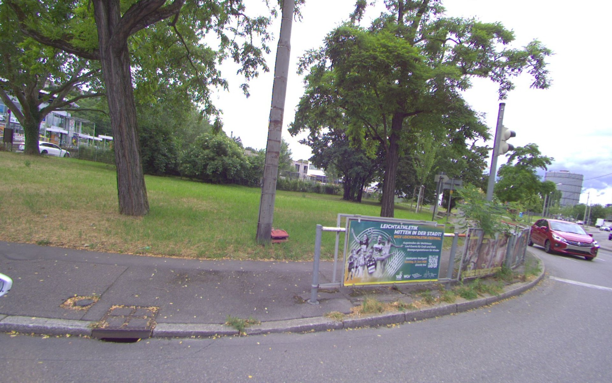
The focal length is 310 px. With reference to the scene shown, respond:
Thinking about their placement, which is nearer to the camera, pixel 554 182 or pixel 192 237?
pixel 192 237

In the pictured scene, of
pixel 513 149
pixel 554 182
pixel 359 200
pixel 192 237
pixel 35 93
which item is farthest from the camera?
pixel 554 182

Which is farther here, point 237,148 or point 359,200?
point 359,200

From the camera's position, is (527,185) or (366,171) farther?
(527,185)

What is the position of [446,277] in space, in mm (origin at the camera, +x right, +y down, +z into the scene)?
(2669, 1432, 6056)

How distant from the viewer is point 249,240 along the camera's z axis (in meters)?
6.39

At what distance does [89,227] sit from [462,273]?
22.6 feet

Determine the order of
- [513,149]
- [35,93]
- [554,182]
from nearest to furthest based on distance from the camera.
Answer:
[513,149], [35,93], [554,182]

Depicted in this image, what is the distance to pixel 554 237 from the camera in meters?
13.5

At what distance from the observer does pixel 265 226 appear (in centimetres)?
615

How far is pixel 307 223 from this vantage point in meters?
9.79

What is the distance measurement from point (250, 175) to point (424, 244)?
78.9 feet

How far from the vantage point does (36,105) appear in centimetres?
2141

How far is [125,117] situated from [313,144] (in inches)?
893

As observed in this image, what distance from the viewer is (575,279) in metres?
8.25

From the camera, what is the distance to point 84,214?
22.4ft

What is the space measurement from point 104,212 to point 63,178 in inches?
298

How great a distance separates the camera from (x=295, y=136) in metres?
27.7

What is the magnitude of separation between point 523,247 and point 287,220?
632 cm

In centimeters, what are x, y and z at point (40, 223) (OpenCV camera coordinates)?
(-486, 41, 572)

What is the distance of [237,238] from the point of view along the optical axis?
6.35m

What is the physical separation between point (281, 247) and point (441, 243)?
2931 millimetres

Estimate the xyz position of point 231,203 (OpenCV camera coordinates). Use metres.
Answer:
(-2.97, 0.12, 12.25)
